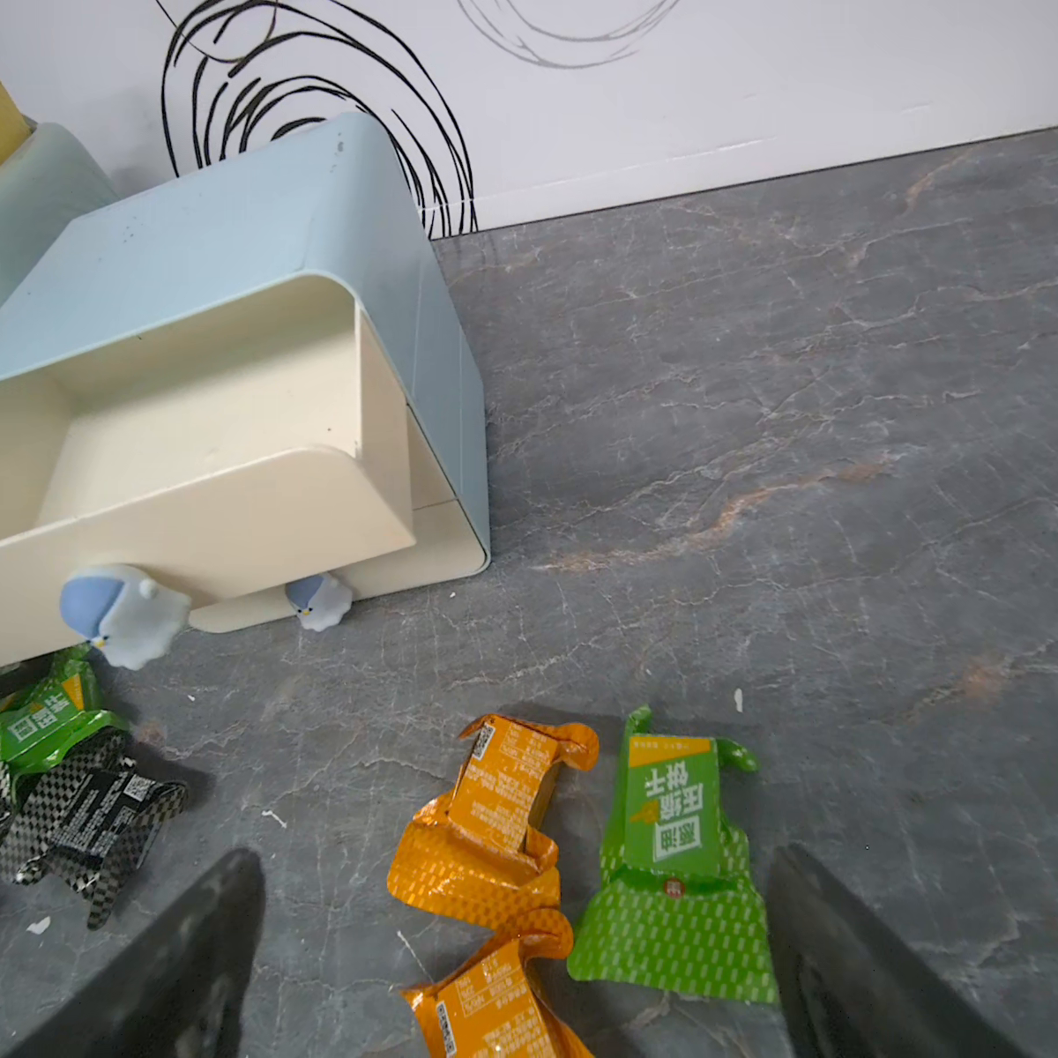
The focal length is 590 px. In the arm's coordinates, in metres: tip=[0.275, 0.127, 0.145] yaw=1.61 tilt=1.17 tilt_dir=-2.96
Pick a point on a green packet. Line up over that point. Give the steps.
Green packet: pixel (672, 931)
Spot straight below the gripper: (641, 951)
Error right in the image: about 0.010 m
Error up in the image: about 0.006 m
Image right, in the arm's axes = (cos(yaw), sin(yaw)) = (cos(1.61), sin(1.61)) = (-0.039, 0.999)
Image up, in the arm's axes = (-sin(yaw), cos(yaw)) = (-0.999, -0.039)
Move = error right * image right + error up * image up = 0.010 * (-0.039, 0.999) + 0.006 * (-0.999, -0.039) = (-0.006, 0.010) m
New position = tip + move = (0.275, 0.127) + (-0.006, 0.010) = (0.269, 0.137) m
Distance to move = sqrt((-0.006)^2 + 0.010^2) = 0.012 m
Lined up already (within 0.02 m)? 0.012 < 0.02, so yes
